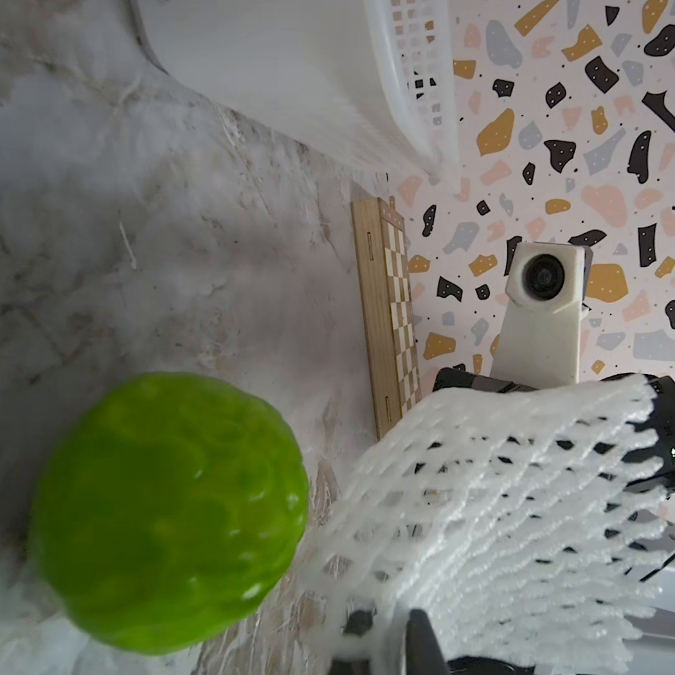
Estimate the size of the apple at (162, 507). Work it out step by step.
Real span ≈ 6.4 cm
Endpoints: (70, 433), (269, 592)
Span in pixels = √((269 - 70)² + (592 - 433)²) = 255 px
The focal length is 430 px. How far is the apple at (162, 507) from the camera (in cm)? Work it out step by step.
Distance from the camera = focal length · real span / span in pixels = 430 · 6.4 / 255 = 10.8 cm
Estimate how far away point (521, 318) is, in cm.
24.1
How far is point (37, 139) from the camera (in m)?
0.13
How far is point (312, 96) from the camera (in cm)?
17.1
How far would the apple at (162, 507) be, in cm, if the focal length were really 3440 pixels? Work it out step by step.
Distance from the camera = focal length · real span / span in pixels = 3440 · 6.4 / 255 = 86.3 cm
